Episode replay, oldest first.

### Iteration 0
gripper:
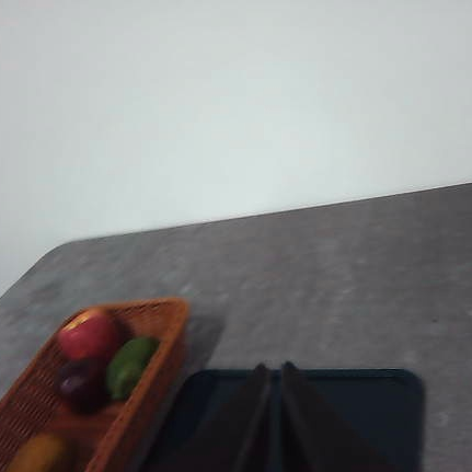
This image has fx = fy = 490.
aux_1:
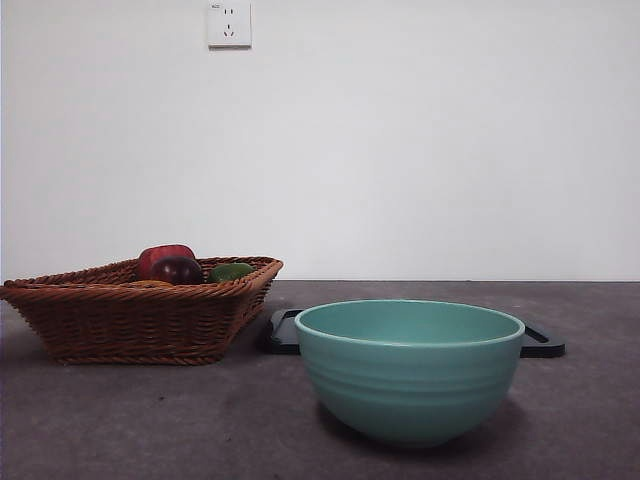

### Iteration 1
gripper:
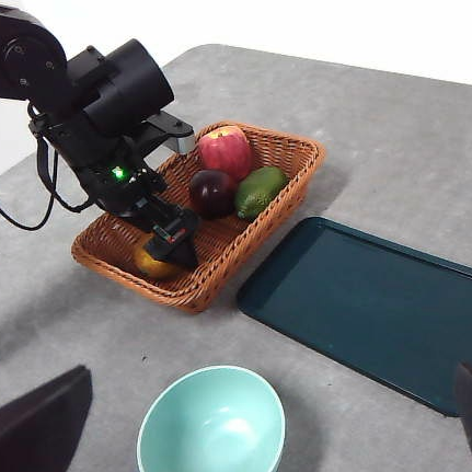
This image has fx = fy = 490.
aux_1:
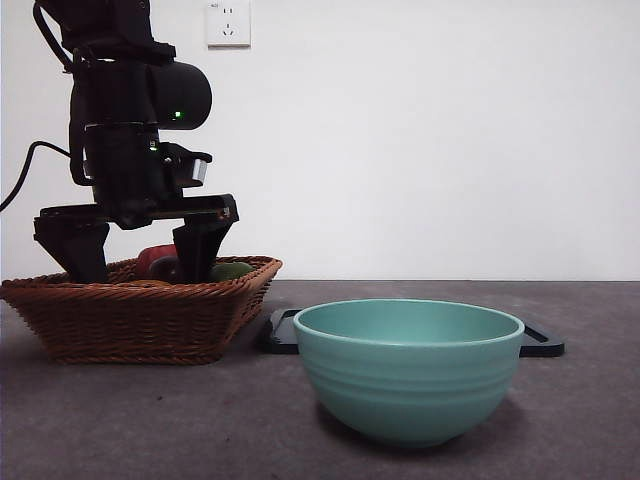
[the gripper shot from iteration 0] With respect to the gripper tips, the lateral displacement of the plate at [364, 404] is 8.6cm to the right.
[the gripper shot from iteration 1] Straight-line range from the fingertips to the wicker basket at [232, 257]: 40.0cm.
